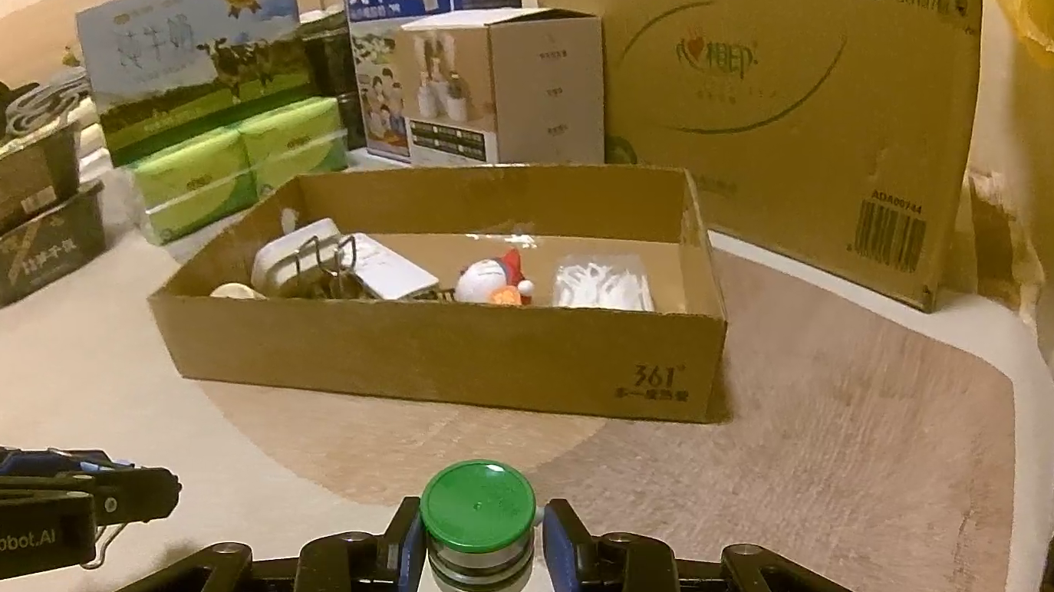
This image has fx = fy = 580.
(1) camera-relative depth of the green lid versus the figurine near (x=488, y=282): farther or closer?
Solution: closer
(2) Is the green lid over 0.05 m wide? Return a boolean.
Solution: false
(3) Answer up or down. In the frame, which way is the figurine from the green lid?
Solution: up
